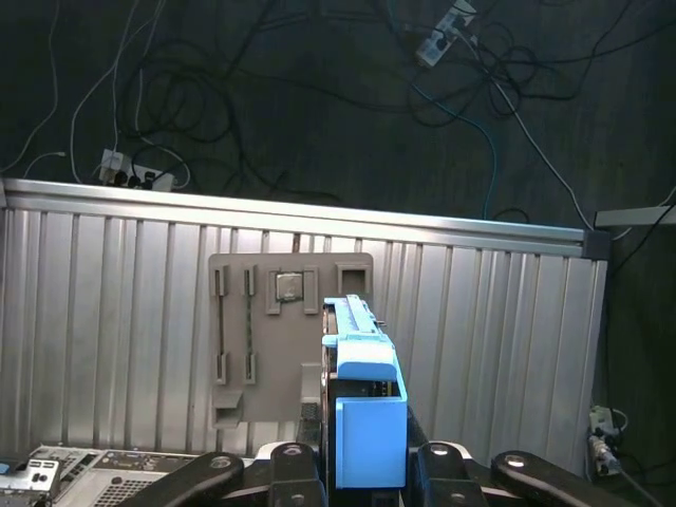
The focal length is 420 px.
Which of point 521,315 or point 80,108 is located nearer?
point 521,315

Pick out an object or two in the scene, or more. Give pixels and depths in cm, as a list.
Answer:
- ribbed counter (106, 317): 52.4 cm
- grey fixture plate (268, 338): 52.7 cm

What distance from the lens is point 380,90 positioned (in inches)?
51.73

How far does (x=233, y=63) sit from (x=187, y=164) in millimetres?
344

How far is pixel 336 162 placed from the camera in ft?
4.339

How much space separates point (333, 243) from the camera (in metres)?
0.533

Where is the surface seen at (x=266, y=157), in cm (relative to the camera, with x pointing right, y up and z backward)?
(-22.4, 32.0, -131.6)

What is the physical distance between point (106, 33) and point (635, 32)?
1.673m

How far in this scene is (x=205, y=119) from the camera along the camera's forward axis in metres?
1.307

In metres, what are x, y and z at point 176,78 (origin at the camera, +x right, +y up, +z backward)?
(-0.504, 0.566, -1.298)

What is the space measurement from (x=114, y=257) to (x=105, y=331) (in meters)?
0.095

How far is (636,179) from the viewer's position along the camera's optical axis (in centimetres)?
136.5

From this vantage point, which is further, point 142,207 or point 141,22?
point 141,22

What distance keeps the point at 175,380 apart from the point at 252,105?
1004 mm

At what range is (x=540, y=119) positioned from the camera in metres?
1.341

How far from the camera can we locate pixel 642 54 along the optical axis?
52.42 inches

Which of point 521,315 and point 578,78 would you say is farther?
point 578,78

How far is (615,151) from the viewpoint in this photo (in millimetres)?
1355
